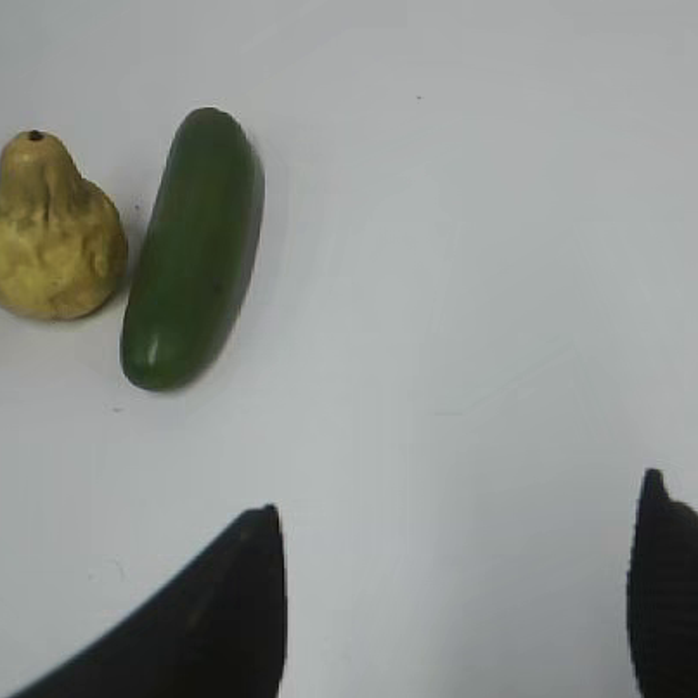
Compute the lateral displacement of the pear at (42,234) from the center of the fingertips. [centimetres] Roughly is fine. 18cm left
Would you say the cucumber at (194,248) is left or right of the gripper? left
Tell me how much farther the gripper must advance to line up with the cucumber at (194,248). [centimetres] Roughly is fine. 30cm
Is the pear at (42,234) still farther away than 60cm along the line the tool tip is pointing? no
